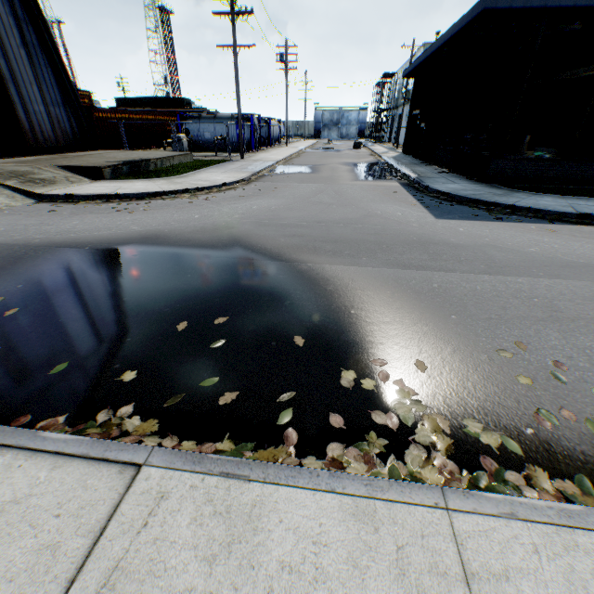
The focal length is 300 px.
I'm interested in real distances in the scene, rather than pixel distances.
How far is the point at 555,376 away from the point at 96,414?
4264mm

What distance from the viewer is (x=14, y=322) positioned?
143 inches

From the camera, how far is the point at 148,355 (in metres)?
3.14

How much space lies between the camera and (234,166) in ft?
54.7

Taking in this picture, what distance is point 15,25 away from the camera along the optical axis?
13992 mm

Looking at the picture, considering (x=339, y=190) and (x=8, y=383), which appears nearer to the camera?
(x=8, y=383)

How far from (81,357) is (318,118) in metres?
75.4

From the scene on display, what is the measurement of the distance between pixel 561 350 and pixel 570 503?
1935 mm

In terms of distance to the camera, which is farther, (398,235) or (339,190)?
(339,190)

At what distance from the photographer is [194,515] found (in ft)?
5.49

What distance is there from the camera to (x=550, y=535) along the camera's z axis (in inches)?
63.4

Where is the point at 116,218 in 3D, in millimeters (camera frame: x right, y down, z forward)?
(-4706, -2044, 7742)

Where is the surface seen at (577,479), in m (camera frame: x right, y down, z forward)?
(1.95, 1.27, 2.06)

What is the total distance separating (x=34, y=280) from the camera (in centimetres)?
460

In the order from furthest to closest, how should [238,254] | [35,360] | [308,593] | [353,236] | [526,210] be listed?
[526,210], [353,236], [238,254], [35,360], [308,593]

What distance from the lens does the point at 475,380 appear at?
9.47ft

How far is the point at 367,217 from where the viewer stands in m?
8.16

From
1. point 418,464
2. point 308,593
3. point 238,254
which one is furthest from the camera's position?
point 238,254

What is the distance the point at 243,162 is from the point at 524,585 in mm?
20144

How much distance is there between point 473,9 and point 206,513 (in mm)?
16623

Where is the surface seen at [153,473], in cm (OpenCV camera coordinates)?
(-90, 111, 187)

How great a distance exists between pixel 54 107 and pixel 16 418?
20.9 m

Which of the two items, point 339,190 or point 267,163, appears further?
point 267,163
